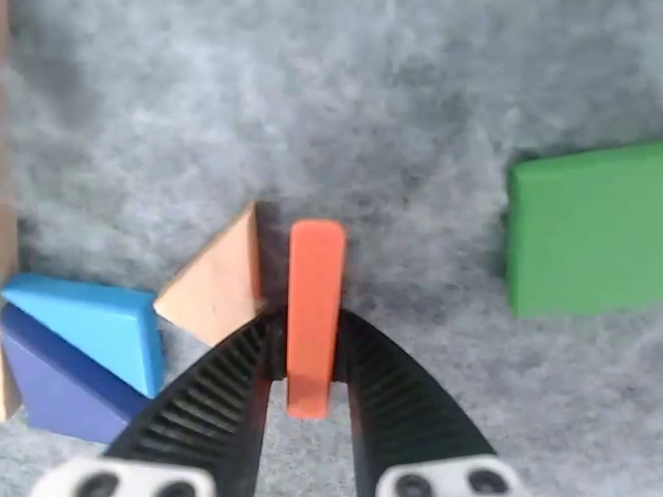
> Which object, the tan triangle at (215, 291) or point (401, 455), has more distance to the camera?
the tan triangle at (215, 291)
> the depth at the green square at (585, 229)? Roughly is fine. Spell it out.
nine centimetres
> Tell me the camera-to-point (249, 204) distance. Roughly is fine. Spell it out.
ten centimetres
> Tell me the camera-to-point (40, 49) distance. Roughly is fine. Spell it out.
nine centimetres
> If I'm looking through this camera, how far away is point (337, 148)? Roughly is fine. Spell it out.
ten centimetres
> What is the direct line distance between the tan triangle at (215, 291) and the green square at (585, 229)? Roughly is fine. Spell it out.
eight centimetres
